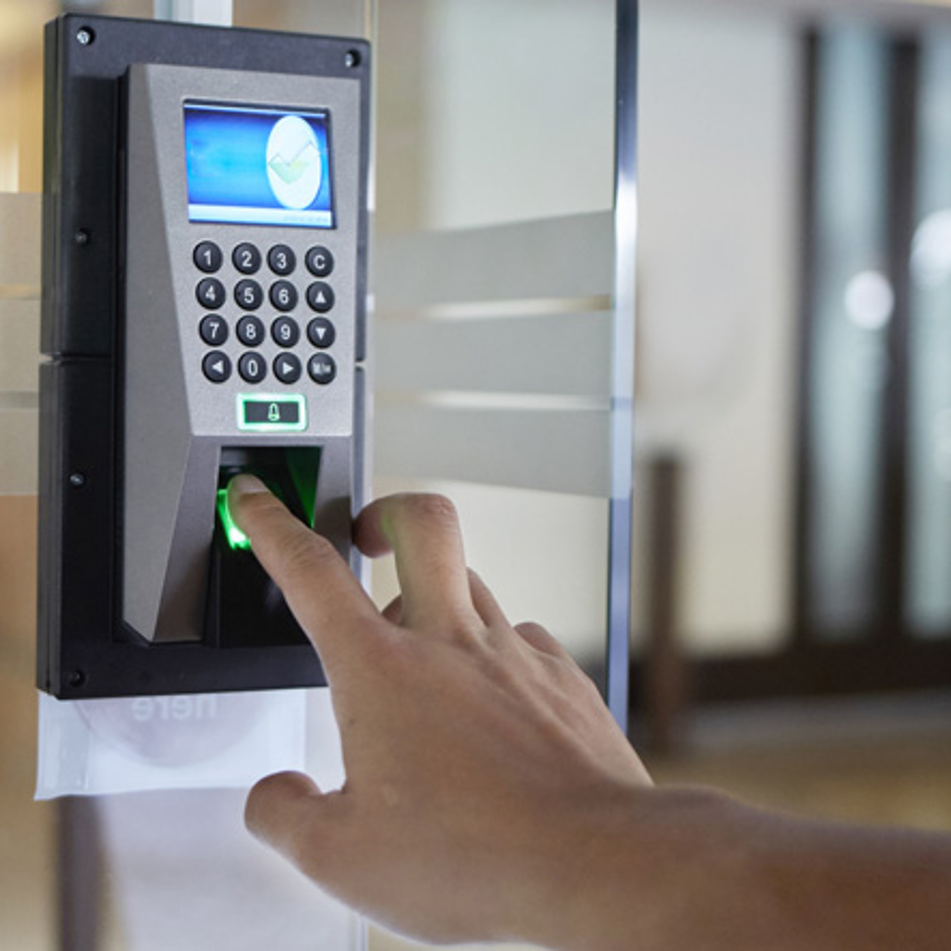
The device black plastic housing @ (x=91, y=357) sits 780 mm from the camera.
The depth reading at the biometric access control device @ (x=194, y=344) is 760 mm.
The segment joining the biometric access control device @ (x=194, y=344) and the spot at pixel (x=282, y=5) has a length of 128 mm.
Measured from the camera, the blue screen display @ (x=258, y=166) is 774 mm away.
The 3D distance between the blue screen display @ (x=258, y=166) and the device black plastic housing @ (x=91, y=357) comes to 79 mm.
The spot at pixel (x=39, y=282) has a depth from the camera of 786 mm.
